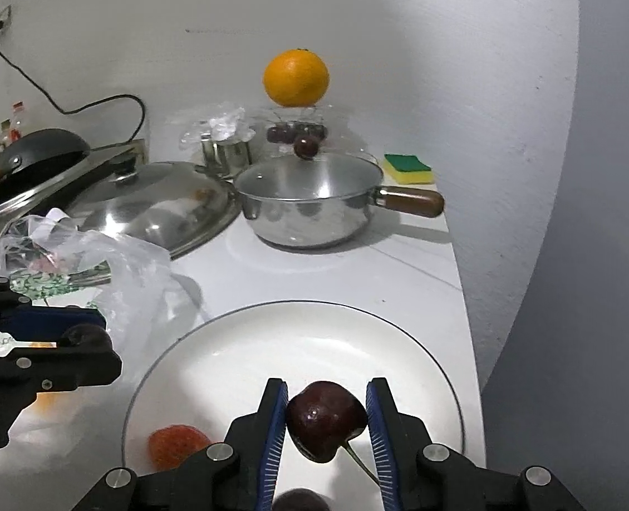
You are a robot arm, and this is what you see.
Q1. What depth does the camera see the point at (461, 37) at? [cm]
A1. around 46.2 cm

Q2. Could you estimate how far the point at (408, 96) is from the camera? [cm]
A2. around 54.4 cm

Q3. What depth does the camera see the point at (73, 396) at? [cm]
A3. around 20.1 cm

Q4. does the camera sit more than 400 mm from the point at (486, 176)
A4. yes

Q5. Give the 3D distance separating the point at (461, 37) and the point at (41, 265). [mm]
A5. around 708 mm

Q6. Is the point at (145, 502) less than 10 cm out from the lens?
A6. yes

